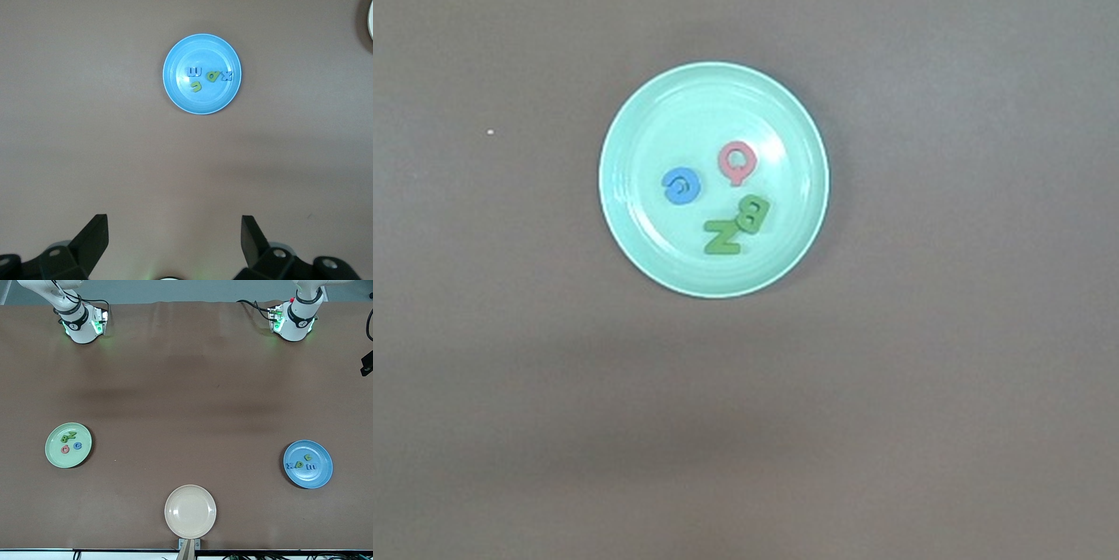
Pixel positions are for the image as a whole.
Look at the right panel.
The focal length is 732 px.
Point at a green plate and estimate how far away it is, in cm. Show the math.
Position in the image: (714, 181)
Edges: (714, 63), (714, 297)
Apparent span = 297 − 63 = 234 px
Actual span ≈ 19.9 cm
Depth = focal length × actual span ÷ apparent span = 732 × 19.9 ÷ 234 = 62.3 cm
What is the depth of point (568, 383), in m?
0.700
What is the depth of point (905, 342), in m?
0.677
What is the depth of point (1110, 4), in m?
0.607
